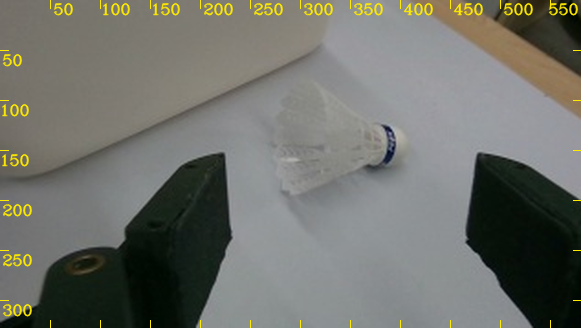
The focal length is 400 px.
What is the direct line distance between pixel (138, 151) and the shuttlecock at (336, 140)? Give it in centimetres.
Around 11.7 cm.
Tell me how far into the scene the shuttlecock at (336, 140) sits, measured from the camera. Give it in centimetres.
Around 22.8 cm.
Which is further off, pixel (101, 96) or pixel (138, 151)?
Pixel (138, 151), it's more distant.
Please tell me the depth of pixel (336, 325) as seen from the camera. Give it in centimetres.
Depth: 19.4 cm.
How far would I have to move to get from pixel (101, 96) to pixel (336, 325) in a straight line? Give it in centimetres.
Estimated: 16.1 cm.
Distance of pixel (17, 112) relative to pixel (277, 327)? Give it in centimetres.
Roughly 15.1 cm in a straight line.
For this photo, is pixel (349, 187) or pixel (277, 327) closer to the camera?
Pixel (277, 327) is nearer the lens.
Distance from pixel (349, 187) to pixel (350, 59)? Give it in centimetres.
roughly 12.4 cm
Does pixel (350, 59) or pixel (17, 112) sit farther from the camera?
The farther one is pixel (350, 59).
